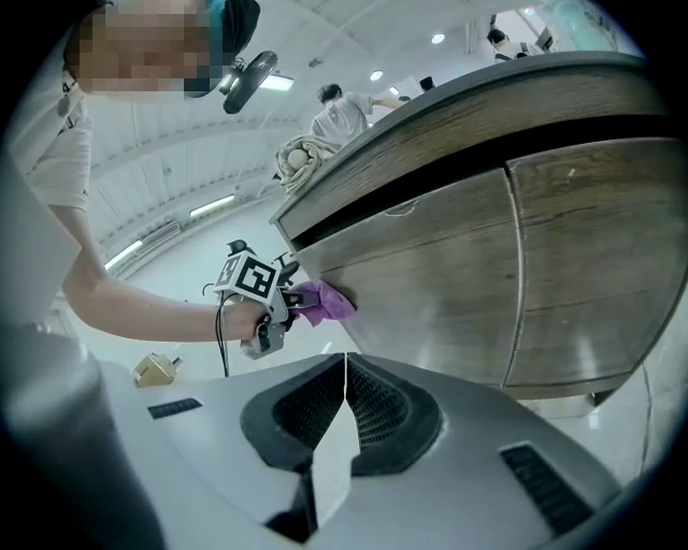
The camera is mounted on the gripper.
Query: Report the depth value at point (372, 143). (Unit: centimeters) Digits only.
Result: 15.7
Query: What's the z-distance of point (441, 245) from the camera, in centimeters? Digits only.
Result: 18.7
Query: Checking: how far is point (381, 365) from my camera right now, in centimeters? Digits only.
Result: 8.8
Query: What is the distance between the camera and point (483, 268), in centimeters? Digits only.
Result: 16.9
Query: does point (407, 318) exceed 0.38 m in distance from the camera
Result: no
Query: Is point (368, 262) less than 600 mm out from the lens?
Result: yes
